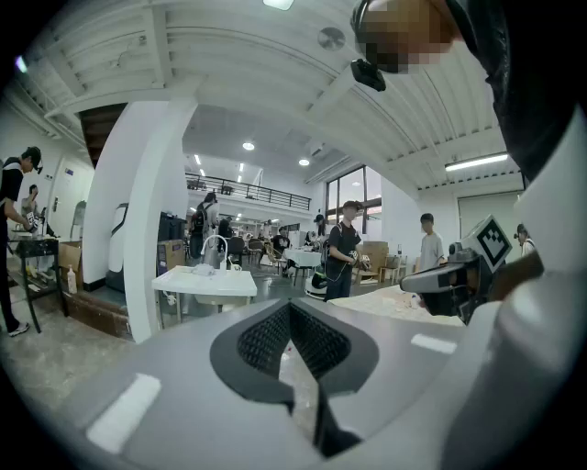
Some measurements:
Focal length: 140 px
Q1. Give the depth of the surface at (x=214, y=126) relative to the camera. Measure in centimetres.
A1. Estimated at 478.4 centimetres.

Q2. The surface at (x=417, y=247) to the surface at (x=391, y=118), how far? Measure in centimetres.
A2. It's about 345.3 centimetres.

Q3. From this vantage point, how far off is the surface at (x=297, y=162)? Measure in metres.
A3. Close to 7.308 metres.

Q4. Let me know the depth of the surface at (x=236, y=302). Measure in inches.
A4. Roughly 35.7 inches from the viewpoint.

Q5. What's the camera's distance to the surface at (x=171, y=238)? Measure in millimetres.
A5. Approximately 1865 millimetres.

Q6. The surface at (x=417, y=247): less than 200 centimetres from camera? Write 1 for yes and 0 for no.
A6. 0

